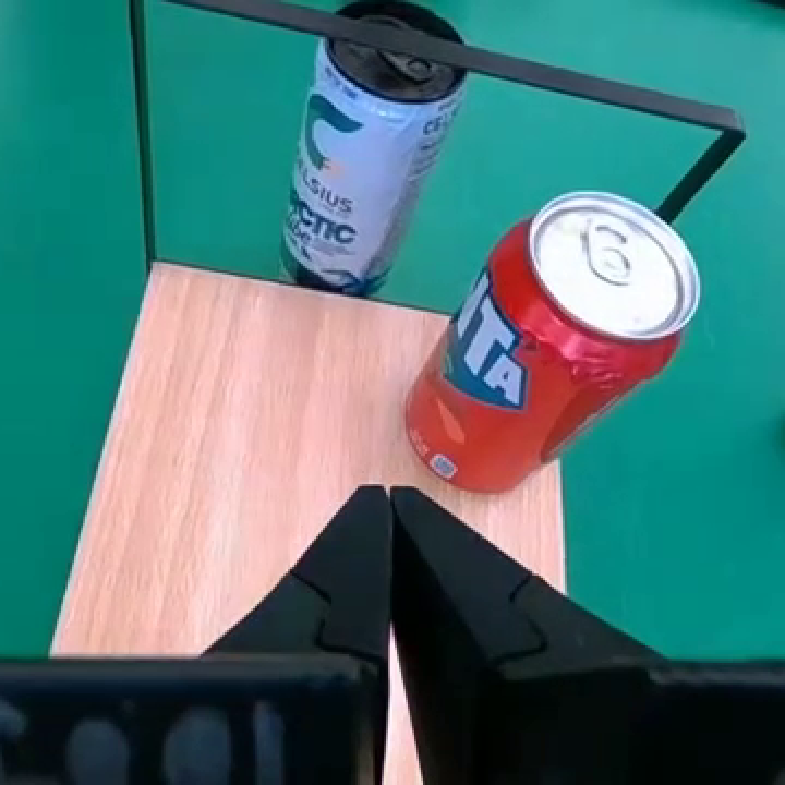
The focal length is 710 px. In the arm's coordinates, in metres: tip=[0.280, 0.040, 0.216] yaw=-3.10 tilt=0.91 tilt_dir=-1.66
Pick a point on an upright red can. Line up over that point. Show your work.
Upright red can: at (544, 347)
Going straight down, the gripper lands at: (268, 702)
Gap right in the picture ≈ 0.064 m
Gap up in the picture ≈ 0.078 m
Picture right, in the arm's axes = (cos(yaw), sin(yaw)) = (cos(-3.10), sin(-3.10)) = (-0.999, -0.042)
Picture up, in the arm's axes = (-sin(yaw), cos(yaw)) = (0.042, -0.999)
Move = gap right × picture right + gap up × picture up = 0.064 × (-0.999, -0.042) + 0.078 × (0.042, -0.999) = (-0.061, -0.081) m
New position = tip + move = (0.280, 0.040) + (-0.061, -0.081) = (0.219, -0.041) m
Length of the move = √((-0.061)² + (-0.081)²) = 0.101 m
Lined up to begin with (within 0.02 m)? 0.101 ≥ 0.02, so no
